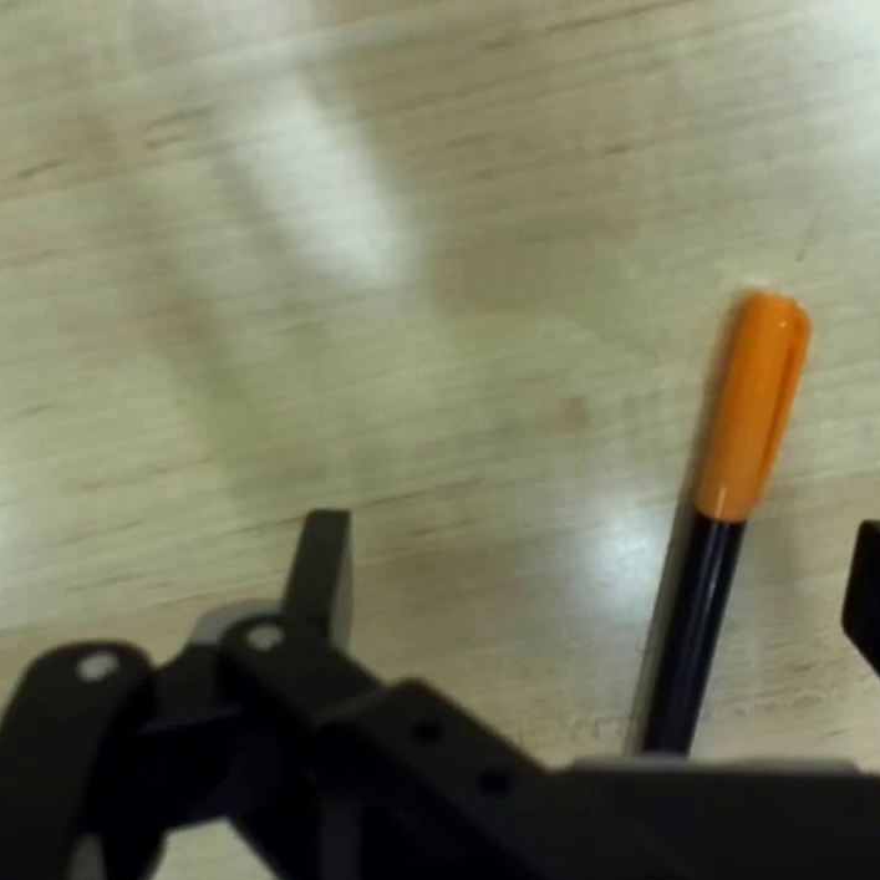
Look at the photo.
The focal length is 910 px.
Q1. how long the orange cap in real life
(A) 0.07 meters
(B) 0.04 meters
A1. (B) 0.04 meters

